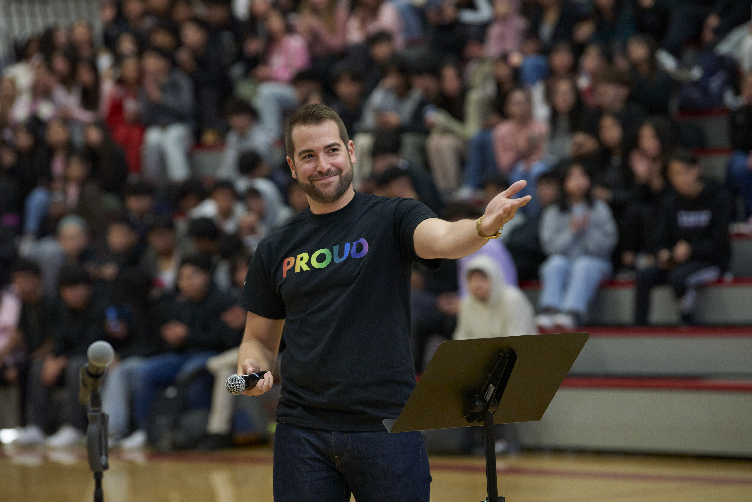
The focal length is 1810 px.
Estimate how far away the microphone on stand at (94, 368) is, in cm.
699.6
